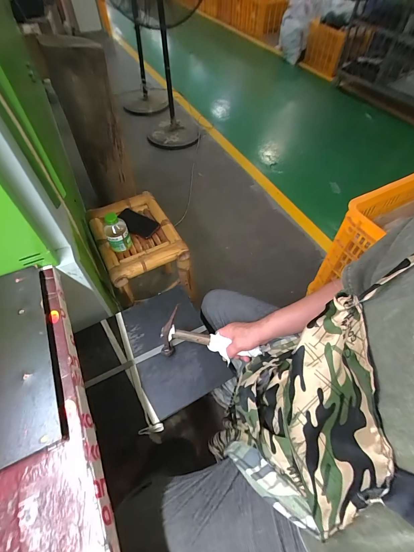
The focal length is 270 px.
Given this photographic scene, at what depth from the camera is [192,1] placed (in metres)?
1.583

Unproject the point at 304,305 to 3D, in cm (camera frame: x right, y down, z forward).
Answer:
(20.3, 6.2, 56.3)

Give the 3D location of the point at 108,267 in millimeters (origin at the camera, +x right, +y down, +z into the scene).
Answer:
(-316, -29, 868)

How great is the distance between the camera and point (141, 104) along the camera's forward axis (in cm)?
224.7

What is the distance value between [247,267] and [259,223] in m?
0.345

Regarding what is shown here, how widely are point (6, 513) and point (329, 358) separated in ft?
1.494

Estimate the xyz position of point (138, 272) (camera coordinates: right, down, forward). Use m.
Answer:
(-0.216, -0.012, 0.854)

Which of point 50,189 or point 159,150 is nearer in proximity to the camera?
point 50,189

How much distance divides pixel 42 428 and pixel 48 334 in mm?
150

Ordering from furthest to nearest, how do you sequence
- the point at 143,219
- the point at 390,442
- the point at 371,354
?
the point at 143,219 > the point at 371,354 > the point at 390,442

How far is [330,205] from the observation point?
1814mm

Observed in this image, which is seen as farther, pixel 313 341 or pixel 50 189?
pixel 50 189

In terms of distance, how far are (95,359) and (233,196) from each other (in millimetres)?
1496

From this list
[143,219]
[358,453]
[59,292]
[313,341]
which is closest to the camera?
[358,453]

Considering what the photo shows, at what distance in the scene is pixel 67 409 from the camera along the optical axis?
16.14 inches

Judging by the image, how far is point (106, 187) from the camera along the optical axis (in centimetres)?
160.0

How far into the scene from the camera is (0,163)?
1.494ft

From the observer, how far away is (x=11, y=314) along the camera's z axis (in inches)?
19.13

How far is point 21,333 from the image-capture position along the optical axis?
46.3 cm

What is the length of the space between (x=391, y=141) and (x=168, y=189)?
5.201 ft

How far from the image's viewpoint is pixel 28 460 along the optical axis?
368mm

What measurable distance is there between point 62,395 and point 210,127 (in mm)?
2260

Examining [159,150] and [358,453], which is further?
[159,150]
